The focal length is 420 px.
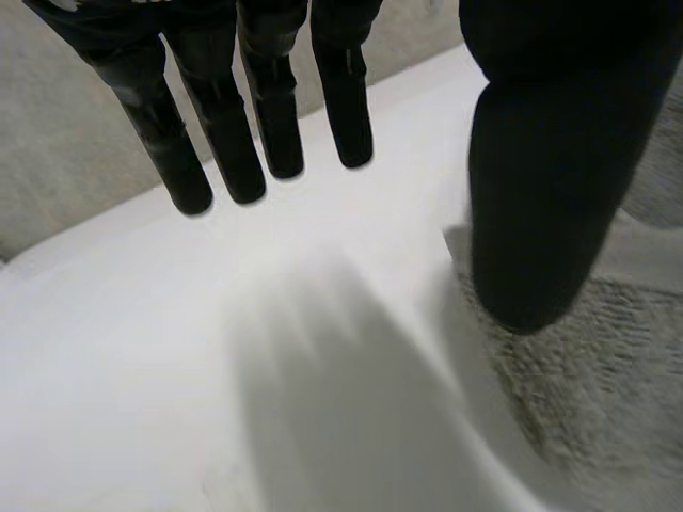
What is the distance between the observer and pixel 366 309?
0.24 metres

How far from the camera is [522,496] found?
0.463 feet

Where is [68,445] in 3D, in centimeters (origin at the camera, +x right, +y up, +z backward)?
(-15.9, -10.8, -24.0)

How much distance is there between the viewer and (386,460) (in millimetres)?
168

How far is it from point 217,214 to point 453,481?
37.3 centimetres

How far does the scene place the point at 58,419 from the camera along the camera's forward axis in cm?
26.3

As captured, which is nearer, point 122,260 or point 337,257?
point 337,257

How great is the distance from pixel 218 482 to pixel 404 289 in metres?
0.14

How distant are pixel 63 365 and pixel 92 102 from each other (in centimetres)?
42.8

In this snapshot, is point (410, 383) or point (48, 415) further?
point (48, 415)

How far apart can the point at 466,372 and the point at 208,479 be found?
0.13 metres

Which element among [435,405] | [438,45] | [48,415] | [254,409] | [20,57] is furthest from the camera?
[438,45]

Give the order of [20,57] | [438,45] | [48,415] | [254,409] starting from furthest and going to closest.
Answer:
[438,45] > [20,57] > [48,415] > [254,409]

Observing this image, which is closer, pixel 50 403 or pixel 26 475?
pixel 26 475

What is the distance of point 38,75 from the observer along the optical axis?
55.0cm

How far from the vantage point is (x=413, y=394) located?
7.36 inches

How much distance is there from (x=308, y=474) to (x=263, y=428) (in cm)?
3.7

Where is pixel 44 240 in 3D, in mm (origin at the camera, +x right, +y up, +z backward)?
(-457, 29, -636)

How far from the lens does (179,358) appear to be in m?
0.27

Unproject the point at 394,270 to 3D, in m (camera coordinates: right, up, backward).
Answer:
(0.033, -0.007, -0.267)

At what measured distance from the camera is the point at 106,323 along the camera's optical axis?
1.119 ft

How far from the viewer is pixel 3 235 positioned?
61.7 centimetres

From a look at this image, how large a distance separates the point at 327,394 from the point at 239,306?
11.4cm
